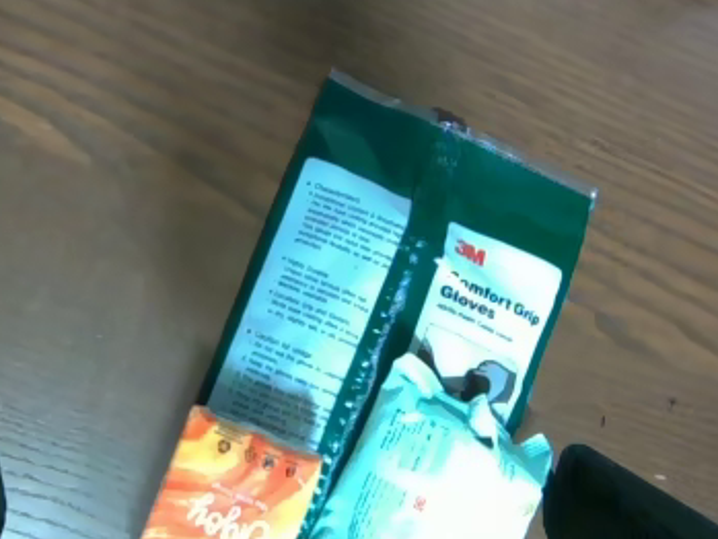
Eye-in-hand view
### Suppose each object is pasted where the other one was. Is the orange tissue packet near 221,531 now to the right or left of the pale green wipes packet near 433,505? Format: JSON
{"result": "right"}

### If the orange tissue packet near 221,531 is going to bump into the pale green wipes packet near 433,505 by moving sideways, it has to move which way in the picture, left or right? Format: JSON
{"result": "right"}

